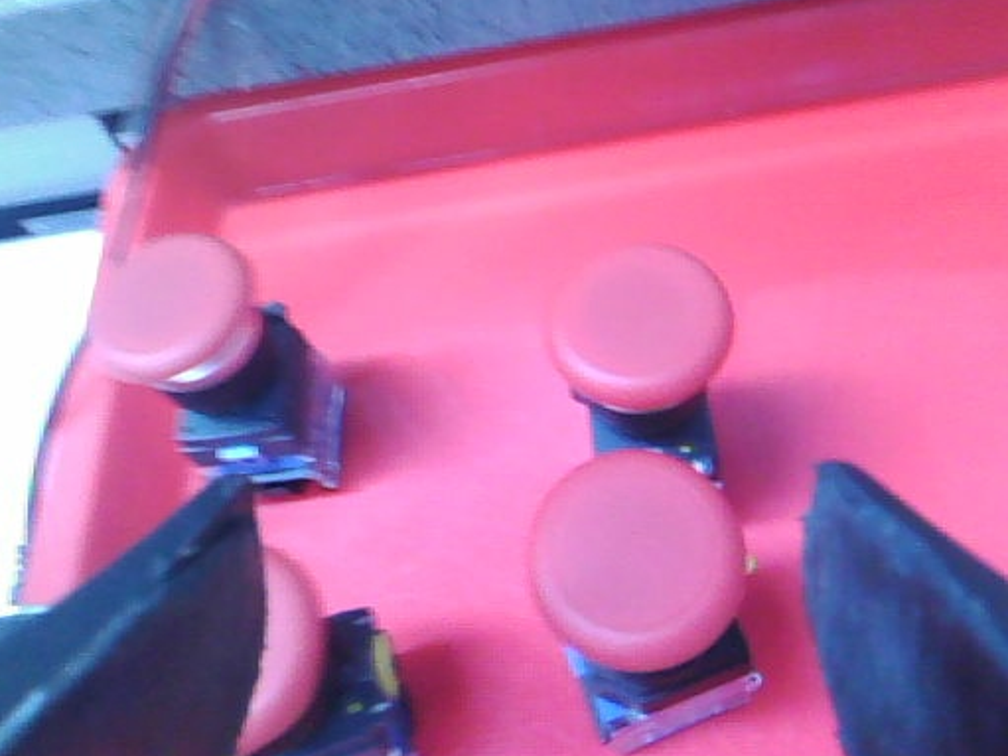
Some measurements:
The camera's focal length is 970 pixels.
Operator: Tell me whether the red button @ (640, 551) has to head closer to the camera or farther from the camera to reach the red tray @ (916, 170).
Robot: Farther
Operator: For a robot that picked up the red button, which way would it carry it to reach the red tray @ (916, 170), left or right in the frame?
Robot: Right
Operator: In the robot's view, is the red button wider than 2 cm? True or false?
Robot: True
Operator: To get the red button onto the red tray @ (916, 170), is the required image direction down or up?
Robot: Up
